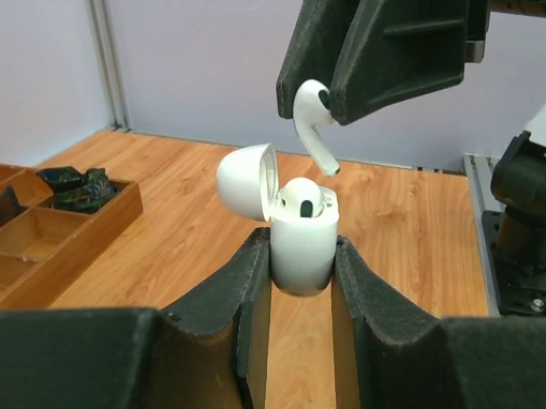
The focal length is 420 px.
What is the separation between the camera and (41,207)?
530mm

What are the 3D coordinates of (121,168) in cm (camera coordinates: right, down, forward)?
(-25.3, -6.1, 72.1)

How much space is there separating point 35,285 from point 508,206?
50.5 cm

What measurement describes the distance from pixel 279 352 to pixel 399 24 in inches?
12.66

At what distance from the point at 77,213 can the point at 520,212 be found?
19.89 inches

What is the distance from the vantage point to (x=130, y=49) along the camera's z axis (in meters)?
0.863

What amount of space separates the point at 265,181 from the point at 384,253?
0.418 metres

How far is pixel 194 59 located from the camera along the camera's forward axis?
82.8cm

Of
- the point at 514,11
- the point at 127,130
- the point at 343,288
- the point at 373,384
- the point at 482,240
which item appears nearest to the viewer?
the point at 373,384

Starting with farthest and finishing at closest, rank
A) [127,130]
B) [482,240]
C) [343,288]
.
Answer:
[127,130] → [482,240] → [343,288]

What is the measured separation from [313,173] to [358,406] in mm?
638

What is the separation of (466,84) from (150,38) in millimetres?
606

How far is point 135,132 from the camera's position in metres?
0.956

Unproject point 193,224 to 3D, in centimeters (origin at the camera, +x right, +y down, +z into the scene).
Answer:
(-10.6, 2.6, 57.5)

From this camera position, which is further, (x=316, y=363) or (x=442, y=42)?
(x=316, y=363)

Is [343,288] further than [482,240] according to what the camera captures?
No

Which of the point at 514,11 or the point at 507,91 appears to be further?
the point at 507,91

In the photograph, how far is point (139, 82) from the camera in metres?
0.896

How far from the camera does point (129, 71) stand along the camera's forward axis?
890mm

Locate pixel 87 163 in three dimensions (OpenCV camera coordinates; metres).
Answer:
(-0.318, -0.072, 0.739)

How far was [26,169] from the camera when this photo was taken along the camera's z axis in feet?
1.999

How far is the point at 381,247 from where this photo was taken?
52.0cm

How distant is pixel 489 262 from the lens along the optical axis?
48.9 centimetres
